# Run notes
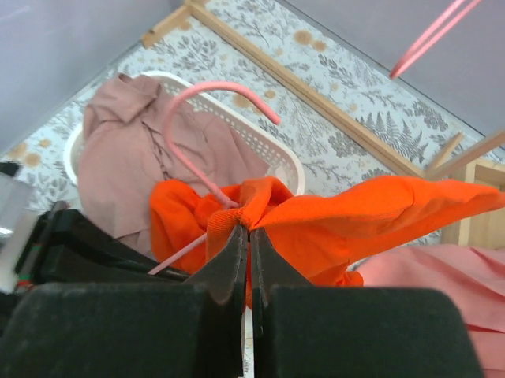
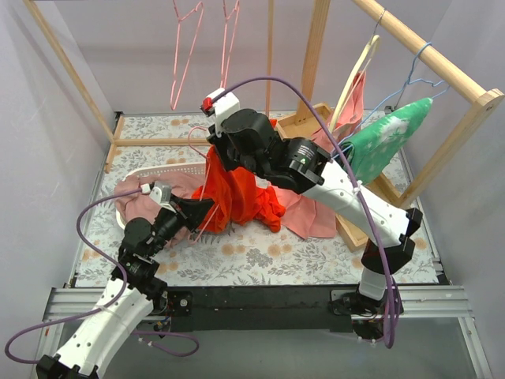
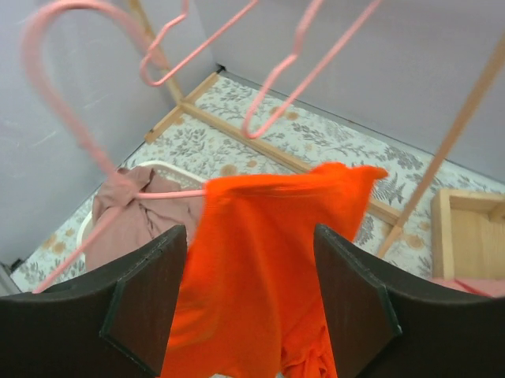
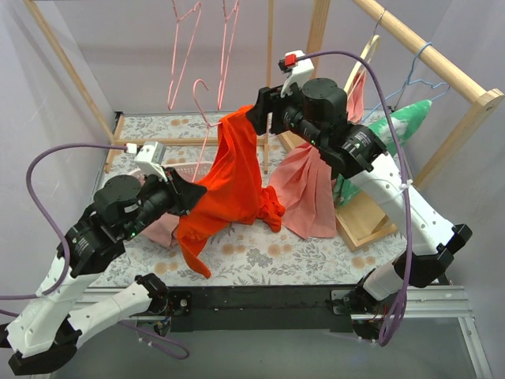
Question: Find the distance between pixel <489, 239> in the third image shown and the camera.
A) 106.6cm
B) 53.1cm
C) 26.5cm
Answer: B

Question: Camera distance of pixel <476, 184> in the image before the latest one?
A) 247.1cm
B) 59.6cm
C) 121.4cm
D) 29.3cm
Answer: B

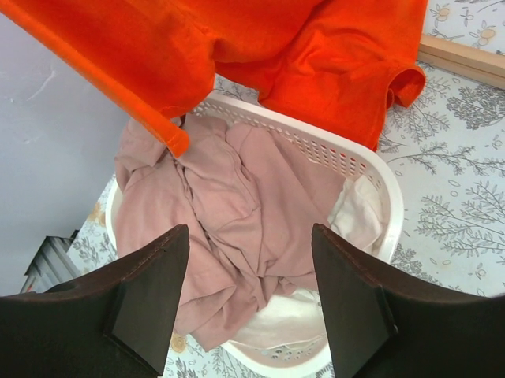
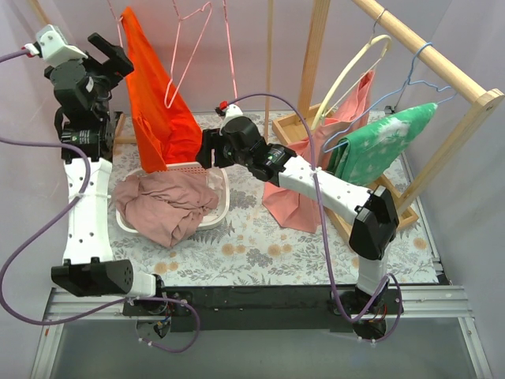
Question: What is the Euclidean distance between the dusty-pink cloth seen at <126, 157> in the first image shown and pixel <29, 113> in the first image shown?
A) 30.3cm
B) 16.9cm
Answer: A

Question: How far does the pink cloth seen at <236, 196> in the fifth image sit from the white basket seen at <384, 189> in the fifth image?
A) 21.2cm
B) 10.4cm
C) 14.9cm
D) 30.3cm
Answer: C

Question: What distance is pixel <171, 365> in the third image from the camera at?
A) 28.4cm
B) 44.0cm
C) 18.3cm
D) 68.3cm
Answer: A

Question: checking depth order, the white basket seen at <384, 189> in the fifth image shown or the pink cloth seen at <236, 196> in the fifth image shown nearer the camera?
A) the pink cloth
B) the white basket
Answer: B

